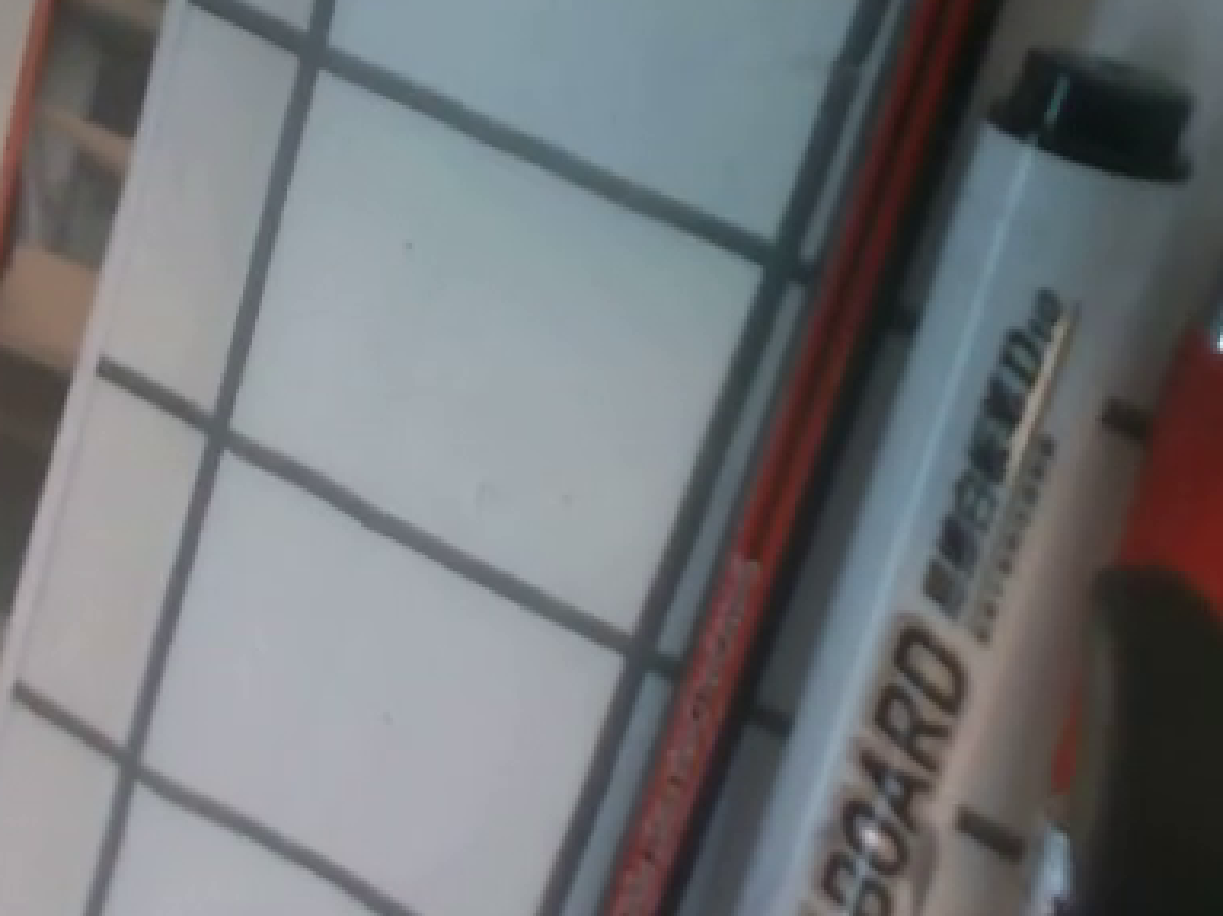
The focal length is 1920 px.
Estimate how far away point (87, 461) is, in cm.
20.2
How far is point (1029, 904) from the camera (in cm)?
16.7
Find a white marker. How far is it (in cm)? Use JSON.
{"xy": [1058, 218], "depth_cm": 14.3}
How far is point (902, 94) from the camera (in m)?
0.156
